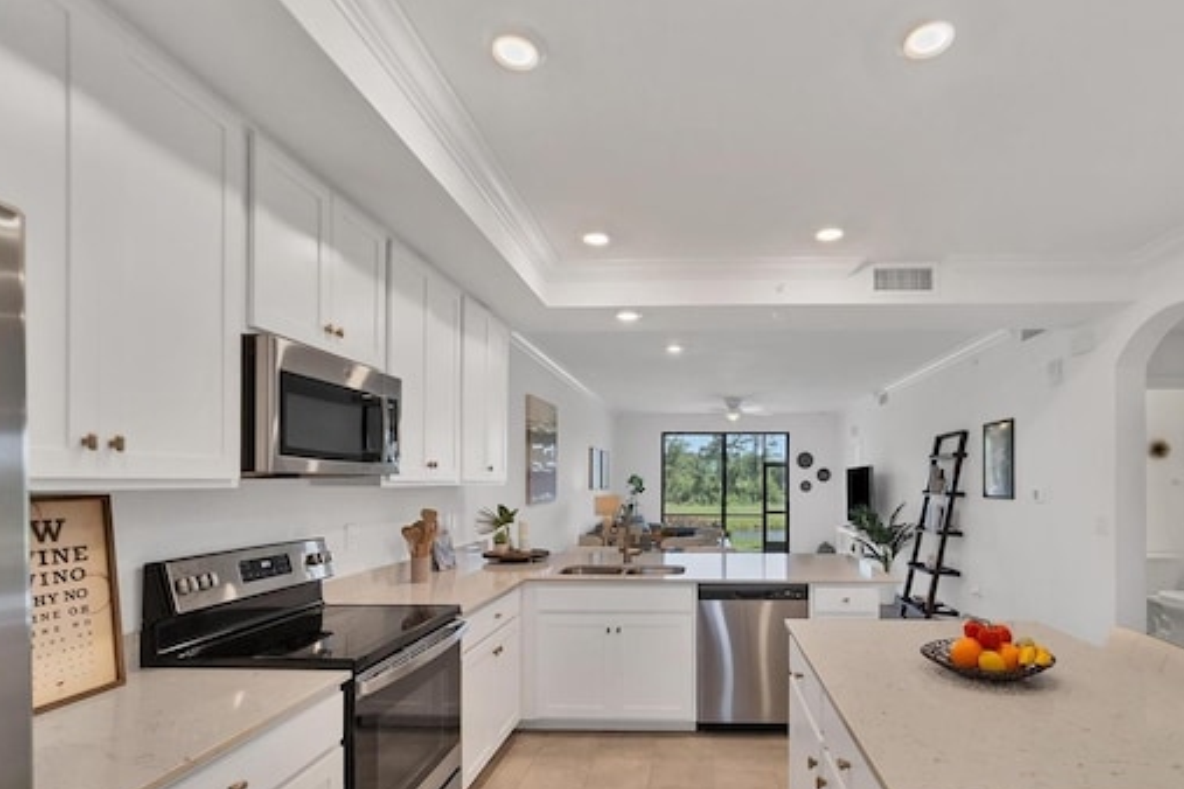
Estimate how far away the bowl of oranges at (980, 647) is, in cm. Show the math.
Edges: (927, 642), (1050, 668)
Physical size: about 33.4 cm
Size in pixels = sqrt((1050 - 927)^2 + (668 - 642)^2) = 126 px
Focal length: about 610 px
Depth = focal length * physical size / size in pixels = 610 * 33.4 / 126 = 161.7 cm
